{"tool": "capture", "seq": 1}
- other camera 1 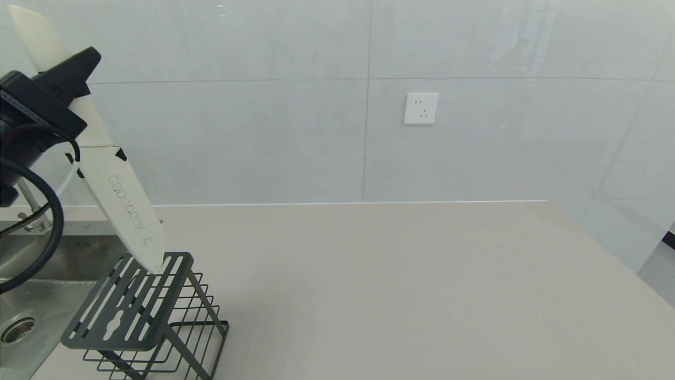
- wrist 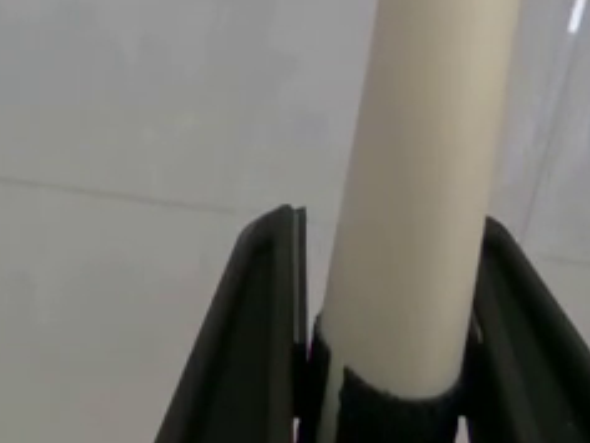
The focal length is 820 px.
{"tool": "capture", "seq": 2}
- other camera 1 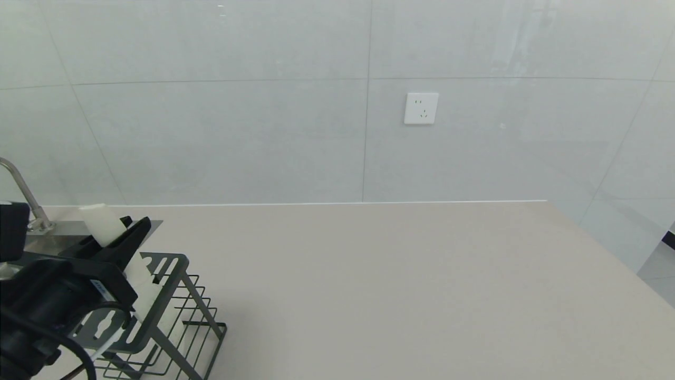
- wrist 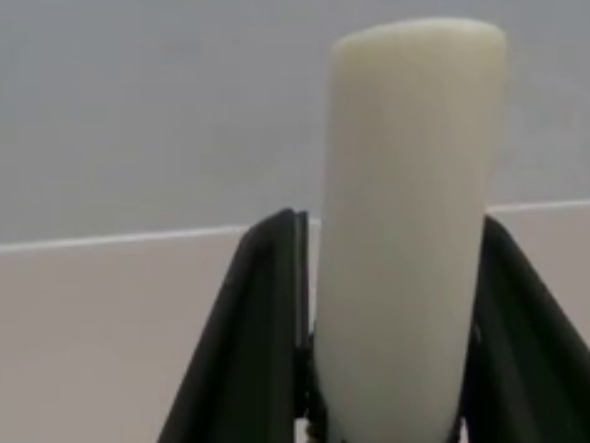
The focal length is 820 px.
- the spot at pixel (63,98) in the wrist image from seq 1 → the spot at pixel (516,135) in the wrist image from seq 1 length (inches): 12.4
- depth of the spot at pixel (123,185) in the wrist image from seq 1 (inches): 20.8
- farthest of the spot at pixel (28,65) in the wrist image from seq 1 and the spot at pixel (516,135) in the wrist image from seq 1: spot at pixel (516,135) in the wrist image from seq 1
